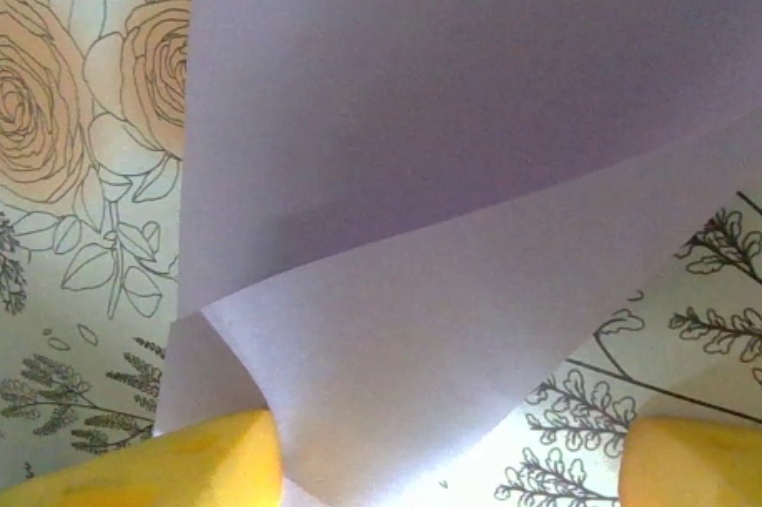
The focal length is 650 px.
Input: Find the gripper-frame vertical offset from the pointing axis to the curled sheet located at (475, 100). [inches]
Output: 1.9 in up
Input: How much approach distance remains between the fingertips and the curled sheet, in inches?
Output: 0.4 in
